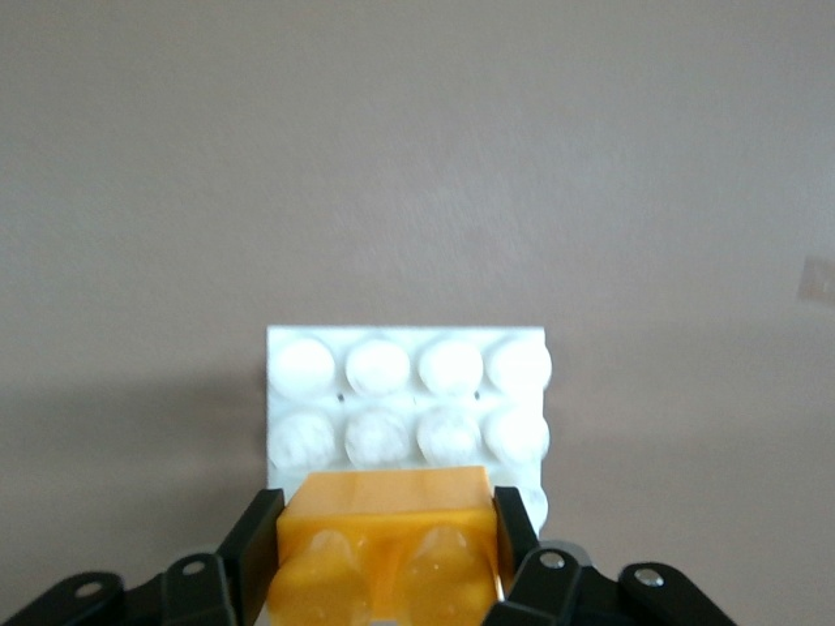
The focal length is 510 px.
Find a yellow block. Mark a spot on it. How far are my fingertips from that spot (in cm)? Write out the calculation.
Where the fingertips would meet: at (389, 509), depth ≈ 16.4 cm
Yellow block: at (395, 544), depth ≈ 13.6 cm
Ahead = object depth − fingertip depth = 13.6 − 16.4 = -2.8 cm
Right of the fingertips ≈ 0.3 cm
Down from the fingertips ≈ -0.1 cm
Total distance = √(ahead² + right² + down²) = √((-2.8)² + 0.3² + (-0.1)²) = 2.8 cm
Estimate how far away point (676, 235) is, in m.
0.255
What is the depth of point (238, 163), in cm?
22.2
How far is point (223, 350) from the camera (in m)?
0.225
